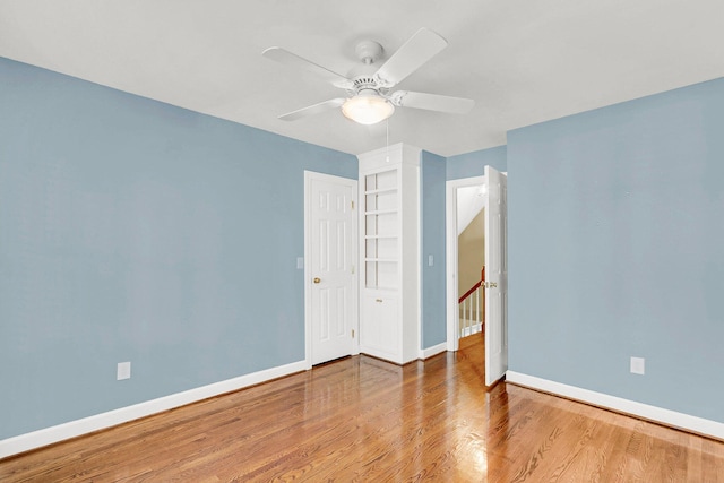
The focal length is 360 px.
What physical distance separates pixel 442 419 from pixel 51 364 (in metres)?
2.76

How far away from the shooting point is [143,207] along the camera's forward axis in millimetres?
2816

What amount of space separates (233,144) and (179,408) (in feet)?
7.60

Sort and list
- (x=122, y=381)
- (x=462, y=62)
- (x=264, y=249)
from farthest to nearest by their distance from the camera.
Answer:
1. (x=264, y=249)
2. (x=122, y=381)
3. (x=462, y=62)

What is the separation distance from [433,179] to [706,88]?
97.4 inches

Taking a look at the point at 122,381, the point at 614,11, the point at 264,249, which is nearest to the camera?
the point at 614,11

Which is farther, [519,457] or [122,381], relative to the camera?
[122,381]

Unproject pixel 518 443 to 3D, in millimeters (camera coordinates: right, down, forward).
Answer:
(1051, 1358, 2439)

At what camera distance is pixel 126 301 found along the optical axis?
8.90ft

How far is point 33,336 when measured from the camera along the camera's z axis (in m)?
2.35

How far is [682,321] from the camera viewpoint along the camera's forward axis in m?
2.65

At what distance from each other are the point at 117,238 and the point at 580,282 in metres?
3.73

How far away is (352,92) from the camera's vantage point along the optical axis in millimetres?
2047

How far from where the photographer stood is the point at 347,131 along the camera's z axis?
11.7 feet

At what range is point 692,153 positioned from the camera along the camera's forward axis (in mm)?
2643

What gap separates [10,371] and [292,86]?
8.44 ft

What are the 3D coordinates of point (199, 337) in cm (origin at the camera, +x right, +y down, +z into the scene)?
(-139, 82, 311)

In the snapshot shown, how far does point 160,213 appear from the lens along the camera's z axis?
291 centimetres

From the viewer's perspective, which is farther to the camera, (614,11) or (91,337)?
(91,337)

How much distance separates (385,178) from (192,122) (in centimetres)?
222

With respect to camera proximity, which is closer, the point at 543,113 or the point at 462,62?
the point at 462,62

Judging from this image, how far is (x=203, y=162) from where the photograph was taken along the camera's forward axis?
3.16 meters

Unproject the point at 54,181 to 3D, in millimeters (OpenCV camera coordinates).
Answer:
(-2060, -402, 2439)
